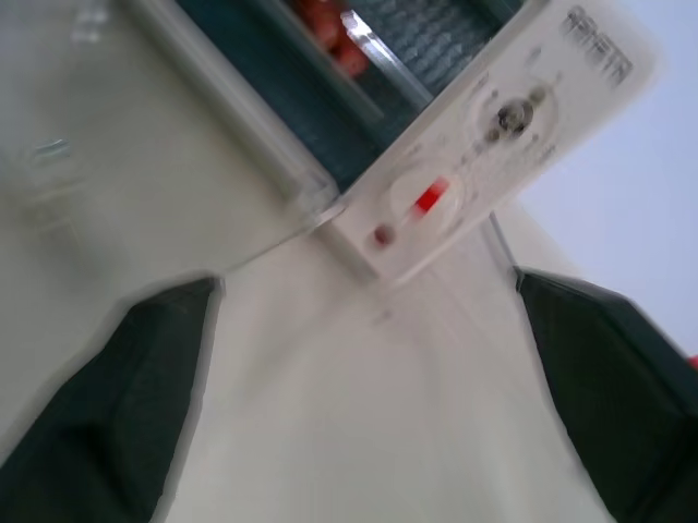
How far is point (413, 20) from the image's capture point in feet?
1.229

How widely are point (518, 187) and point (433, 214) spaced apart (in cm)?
4.8

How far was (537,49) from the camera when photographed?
0.207 meters

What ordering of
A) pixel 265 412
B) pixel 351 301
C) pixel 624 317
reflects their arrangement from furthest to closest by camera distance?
1. pixel 351 301
2. pixel 265 412
3. pixel 624 317

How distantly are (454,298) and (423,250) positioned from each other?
10.7 cm

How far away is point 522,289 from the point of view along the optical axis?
3.95 inches

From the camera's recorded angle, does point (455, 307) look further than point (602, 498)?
Yes

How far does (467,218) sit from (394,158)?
54 mm

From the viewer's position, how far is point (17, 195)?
0.193 meters

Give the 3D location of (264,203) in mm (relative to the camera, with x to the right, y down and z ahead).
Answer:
(-52, -38, 284)

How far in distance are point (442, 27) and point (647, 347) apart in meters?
0.394

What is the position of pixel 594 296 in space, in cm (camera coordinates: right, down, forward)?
(4.5, 0.6, 7.6)

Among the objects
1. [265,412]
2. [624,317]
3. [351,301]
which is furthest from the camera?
[351,301]

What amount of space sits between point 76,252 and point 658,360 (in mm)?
210

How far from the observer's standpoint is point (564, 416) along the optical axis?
0.080 metres

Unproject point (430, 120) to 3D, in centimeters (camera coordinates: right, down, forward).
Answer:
(4.8, -7.7, 23.5)

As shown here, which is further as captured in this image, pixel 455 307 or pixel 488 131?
pixel 455 307

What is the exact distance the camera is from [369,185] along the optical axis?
0.260 metres

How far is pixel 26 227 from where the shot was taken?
18.6cm

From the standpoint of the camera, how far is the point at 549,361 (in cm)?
8.7

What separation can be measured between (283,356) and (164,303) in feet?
0.501

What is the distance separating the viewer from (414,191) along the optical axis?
0.251 metres
